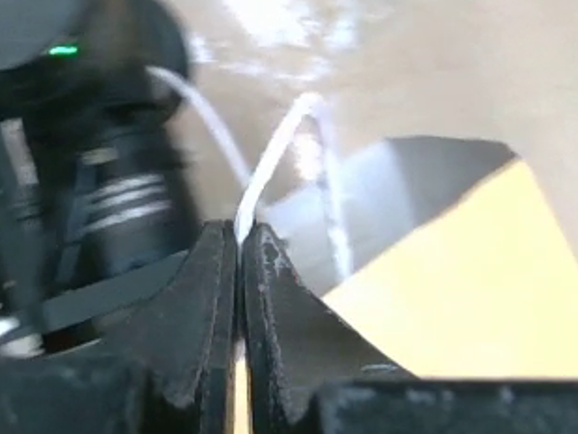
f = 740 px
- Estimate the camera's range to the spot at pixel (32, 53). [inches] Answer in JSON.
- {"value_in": 7.0}
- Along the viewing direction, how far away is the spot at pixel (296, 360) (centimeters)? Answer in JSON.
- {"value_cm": 8.0}
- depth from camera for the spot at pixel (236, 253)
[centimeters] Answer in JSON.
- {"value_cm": 12.3}
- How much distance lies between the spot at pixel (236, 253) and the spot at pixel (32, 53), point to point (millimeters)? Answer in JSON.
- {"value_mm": 92}
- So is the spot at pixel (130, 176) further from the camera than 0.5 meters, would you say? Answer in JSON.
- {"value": false}
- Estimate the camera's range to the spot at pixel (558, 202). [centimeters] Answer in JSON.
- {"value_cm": 51.6}
